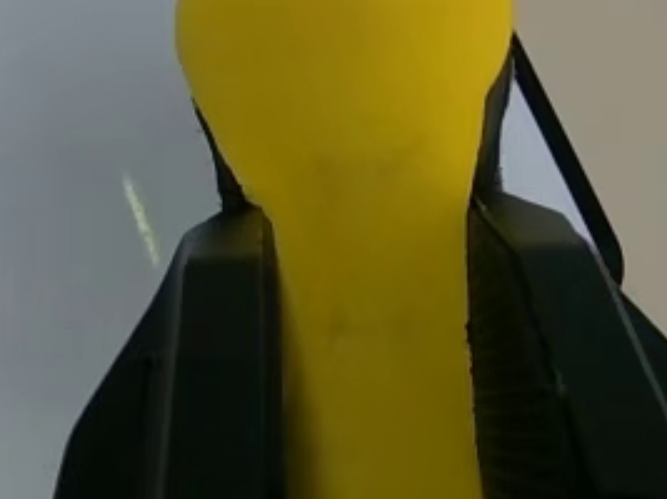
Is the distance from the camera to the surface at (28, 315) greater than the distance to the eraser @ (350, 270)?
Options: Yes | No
Yes
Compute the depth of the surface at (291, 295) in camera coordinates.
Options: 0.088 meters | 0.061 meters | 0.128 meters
0.088 meters
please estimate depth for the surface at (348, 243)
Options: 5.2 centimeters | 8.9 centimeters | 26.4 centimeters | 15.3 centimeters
8.9 centimeters
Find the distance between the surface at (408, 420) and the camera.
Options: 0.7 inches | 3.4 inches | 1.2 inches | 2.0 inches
3.4 inches
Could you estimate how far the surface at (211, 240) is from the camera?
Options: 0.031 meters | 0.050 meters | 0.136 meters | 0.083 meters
0.083 meters
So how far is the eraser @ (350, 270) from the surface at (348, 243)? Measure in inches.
0.1 inches
